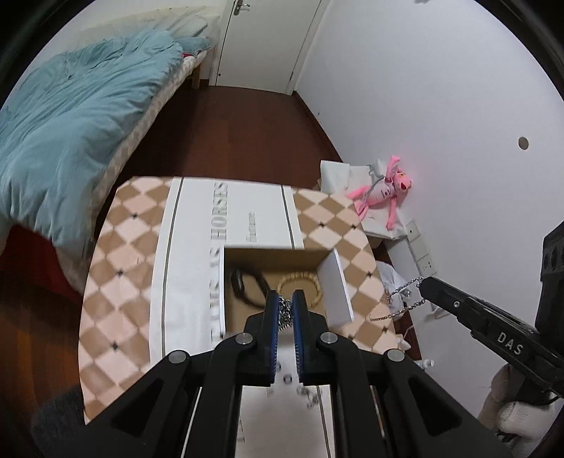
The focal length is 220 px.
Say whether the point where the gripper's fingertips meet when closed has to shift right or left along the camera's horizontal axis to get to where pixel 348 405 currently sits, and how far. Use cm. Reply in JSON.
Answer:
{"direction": "right", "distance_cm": 1.7}

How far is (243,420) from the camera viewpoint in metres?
0.223

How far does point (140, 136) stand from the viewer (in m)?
0.530

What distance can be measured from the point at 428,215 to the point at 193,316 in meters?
0.908

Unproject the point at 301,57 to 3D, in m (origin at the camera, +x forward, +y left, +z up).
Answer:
(1.670, -0.185, 1.908)

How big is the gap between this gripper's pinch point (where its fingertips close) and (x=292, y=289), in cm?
23.6

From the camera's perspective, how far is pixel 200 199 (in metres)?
0.410

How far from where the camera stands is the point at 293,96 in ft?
6.808

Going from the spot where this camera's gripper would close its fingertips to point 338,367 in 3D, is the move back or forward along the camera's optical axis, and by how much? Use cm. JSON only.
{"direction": "back", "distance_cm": 7.3}

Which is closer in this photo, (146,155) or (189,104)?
(146,155)

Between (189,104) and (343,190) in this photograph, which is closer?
(343,190)

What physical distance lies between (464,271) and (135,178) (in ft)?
3.477

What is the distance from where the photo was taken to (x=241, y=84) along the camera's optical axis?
1.872m

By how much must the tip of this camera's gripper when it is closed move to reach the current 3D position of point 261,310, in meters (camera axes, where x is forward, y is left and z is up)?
(0.197, 0.035, -0.077)

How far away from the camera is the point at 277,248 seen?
315 millimetres

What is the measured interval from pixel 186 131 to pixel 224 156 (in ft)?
1.269

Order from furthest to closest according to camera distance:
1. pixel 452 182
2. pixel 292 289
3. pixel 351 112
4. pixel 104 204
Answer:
pixel 351 112 > pixel 452 182 > pixel 104 204 > pixel 292 289

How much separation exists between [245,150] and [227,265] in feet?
3.678

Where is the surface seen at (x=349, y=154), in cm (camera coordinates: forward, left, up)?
(128.5, -42.6, 55.4)

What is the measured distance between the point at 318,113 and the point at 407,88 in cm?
100.1

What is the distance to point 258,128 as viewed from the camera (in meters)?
1.466

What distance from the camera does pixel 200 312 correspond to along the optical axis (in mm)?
298

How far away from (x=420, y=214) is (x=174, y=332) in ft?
3.141

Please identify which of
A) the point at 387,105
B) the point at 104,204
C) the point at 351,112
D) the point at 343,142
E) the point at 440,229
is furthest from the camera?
the point at 343,142

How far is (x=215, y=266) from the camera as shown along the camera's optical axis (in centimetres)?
34.6

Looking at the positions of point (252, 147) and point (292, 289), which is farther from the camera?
point (252, 147)

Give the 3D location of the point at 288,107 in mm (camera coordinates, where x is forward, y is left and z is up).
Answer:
(1867, -49, 1319)
